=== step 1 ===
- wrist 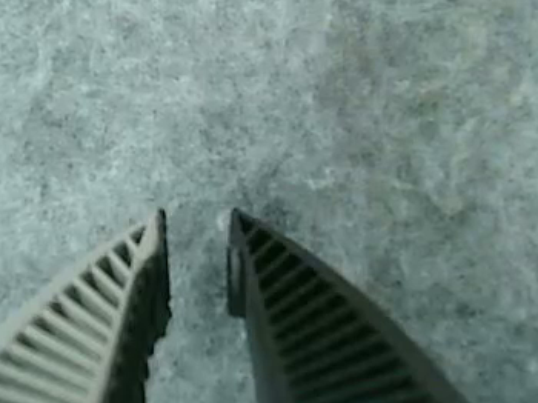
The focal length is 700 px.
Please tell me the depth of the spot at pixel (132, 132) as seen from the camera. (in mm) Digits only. 146
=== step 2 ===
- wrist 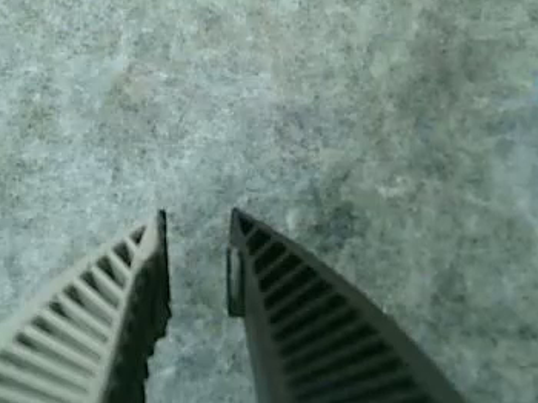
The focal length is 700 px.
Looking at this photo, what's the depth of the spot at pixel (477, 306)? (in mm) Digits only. 147
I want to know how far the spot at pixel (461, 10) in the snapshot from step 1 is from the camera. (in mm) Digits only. 152
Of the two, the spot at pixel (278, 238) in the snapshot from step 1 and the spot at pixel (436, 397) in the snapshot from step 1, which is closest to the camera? spot at pixel (436, 397) in the snapshot from step 1
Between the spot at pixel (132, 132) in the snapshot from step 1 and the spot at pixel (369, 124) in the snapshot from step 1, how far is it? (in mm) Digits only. 50
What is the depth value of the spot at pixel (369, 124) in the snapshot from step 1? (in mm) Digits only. 149
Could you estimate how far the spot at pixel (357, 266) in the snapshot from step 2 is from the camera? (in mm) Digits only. 147
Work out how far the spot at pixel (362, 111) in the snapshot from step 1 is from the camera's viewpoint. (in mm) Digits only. 149
